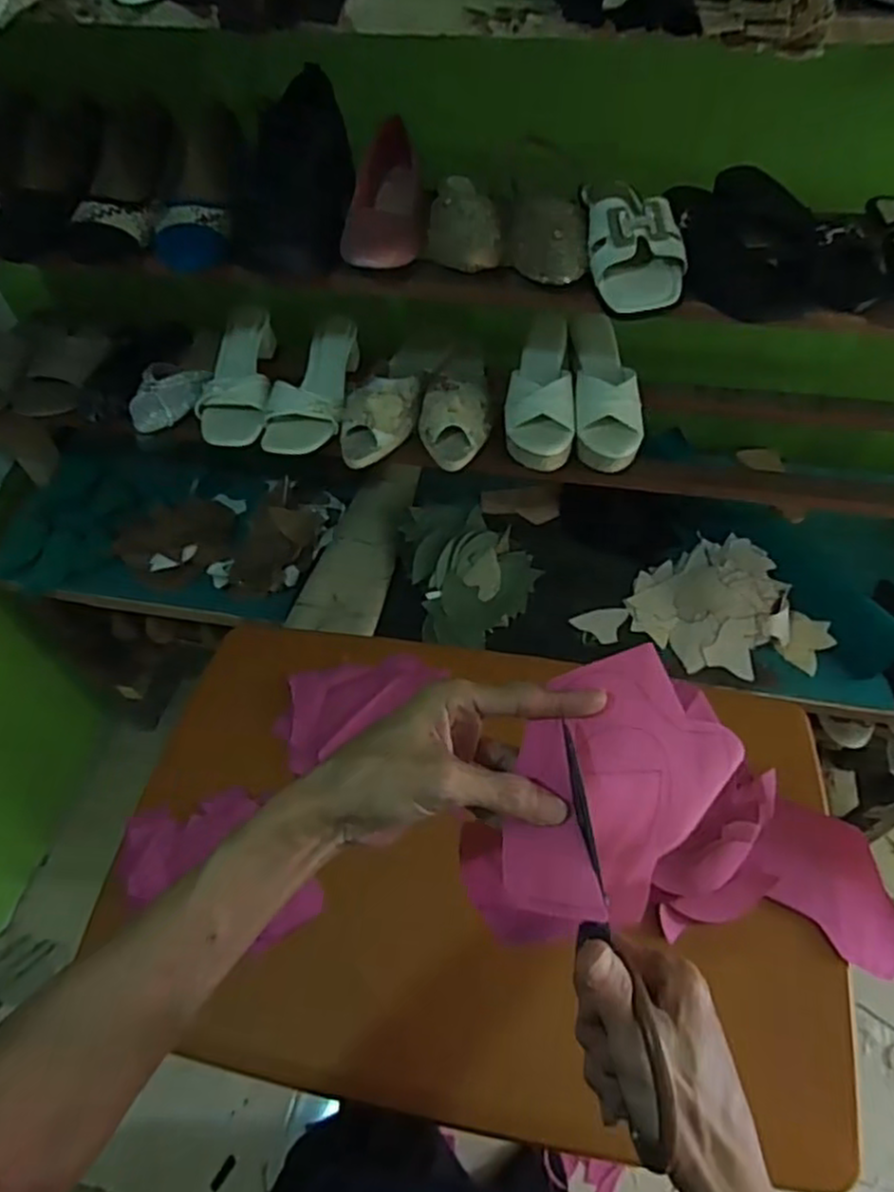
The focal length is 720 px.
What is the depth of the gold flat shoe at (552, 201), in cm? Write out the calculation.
Opposite edges: (544, 137), (544, 285)
Real size parallel to the image plane ~ 15.0 cm
Size in pixels = 285 - 137 = 148 px
Depth = focal length * real size / size in pixels = 720 * 15.0 / 148 = 73.0 cm
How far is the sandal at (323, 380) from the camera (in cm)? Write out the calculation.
Opposite edges: (332, 318), (291, 456)
Real size parallel to the image plane ~ 19.0 cm
Size in pixels = sqrt((332 - 291)**2 + (456 - 318)**2) = 144 px
Depth = focal length * real size / size in pixels = 720 * 19.0 / 144 = 95.0 cm
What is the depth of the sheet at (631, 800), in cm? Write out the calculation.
Opposite edges: (660, 659), (508, 898)
Real size parallel to the image plane ~ 15.8 cm
Size in pixels = sqrt((660 - 508)**2 + (898 - 659)**2) = 283 px
Depth = focal length * real size / size in pixels = 720 * 15.8 / 283 = 40.2 cm
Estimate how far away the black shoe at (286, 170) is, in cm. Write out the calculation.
Opposite edges: (319, 65), (276, 275)
Real size parallel to the image plane ~ 22.3 cm
Size in pixels = sqrt((319 - 276)**2 + (275 - 65)**2) = 214 px
Depth = focal length * real size / size in pixels = 720 * 22.3 / 214 = 75.0 cm
